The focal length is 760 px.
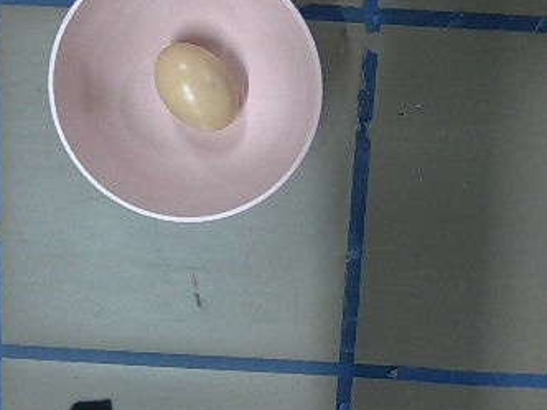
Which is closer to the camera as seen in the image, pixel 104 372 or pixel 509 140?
pixel 509 140

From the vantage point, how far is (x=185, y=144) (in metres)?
0.48

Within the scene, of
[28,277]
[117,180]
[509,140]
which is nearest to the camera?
[117,180]

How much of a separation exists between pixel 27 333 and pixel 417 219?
274 mm

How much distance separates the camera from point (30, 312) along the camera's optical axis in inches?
20.62

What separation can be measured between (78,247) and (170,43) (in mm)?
150

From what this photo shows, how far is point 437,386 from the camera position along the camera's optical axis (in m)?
0.53

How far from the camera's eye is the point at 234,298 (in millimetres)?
517

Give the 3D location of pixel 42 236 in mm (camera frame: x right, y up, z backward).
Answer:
(-153, -20, -510)

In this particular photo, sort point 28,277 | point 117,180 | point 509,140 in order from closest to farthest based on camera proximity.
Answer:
point 117,180 → point 509,140 → point 28,277

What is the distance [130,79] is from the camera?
0.47 metres

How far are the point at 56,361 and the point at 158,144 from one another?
6.77 inches

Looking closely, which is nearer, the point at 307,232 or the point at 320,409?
the point at 307,232

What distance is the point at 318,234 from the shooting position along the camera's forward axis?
1.651ft

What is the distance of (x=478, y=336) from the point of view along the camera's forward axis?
0.52 meters

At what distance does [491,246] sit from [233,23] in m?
0.22

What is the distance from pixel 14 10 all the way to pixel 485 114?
0.30m

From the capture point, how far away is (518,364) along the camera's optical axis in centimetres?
52.3

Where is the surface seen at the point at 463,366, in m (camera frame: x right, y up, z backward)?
(0.129, -0.109, -0.524)

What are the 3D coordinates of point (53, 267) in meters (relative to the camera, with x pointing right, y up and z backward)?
(-0.146, -0.041, -0.515)

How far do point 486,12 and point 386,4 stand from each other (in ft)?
0.20

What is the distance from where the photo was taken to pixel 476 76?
0.47m

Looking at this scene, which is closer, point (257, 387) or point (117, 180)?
point (117, 180)
